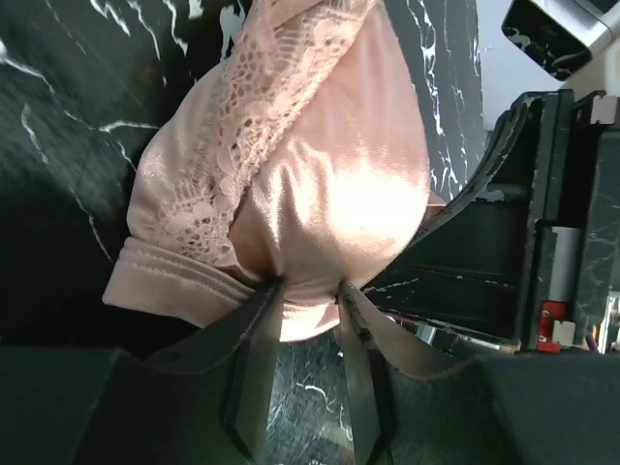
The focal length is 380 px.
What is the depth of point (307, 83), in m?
0.10
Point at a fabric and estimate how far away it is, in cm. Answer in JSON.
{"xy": [287, 169], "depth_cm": 9.8}
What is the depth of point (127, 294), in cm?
9.9
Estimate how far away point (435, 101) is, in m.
0.28
